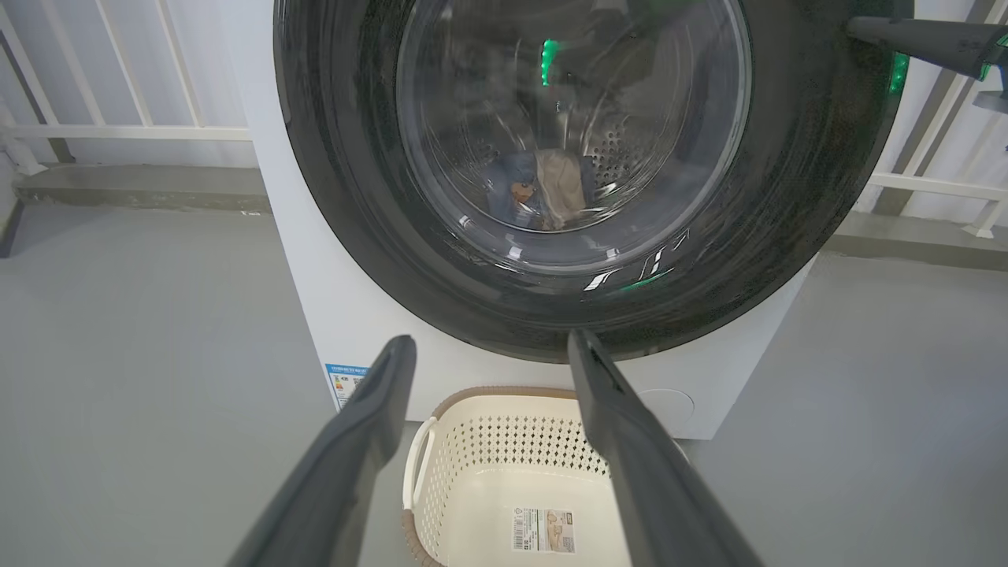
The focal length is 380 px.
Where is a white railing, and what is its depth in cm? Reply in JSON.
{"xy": [119, 129], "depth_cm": 99.5}
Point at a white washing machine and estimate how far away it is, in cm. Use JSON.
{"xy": [334, 294], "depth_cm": 43.7}
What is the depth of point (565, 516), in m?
0.467
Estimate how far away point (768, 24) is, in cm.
25.5
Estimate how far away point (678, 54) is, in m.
0.297
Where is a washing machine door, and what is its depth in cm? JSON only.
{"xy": [787, 198], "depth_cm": 30.9}
